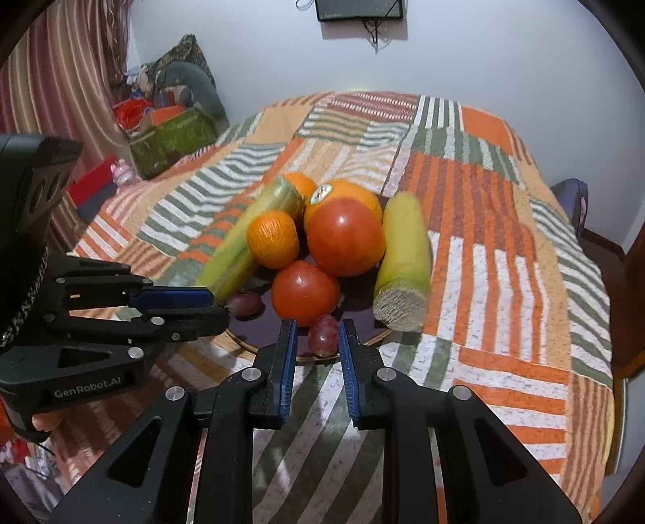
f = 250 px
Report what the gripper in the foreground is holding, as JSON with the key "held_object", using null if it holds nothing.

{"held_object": null}

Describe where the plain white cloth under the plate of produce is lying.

The cloth under the plate isn't plain white; it is a patterned, striped one in orange, green, white and tan, draped over the surface below the plate.

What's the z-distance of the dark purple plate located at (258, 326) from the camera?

17.5 centimetres

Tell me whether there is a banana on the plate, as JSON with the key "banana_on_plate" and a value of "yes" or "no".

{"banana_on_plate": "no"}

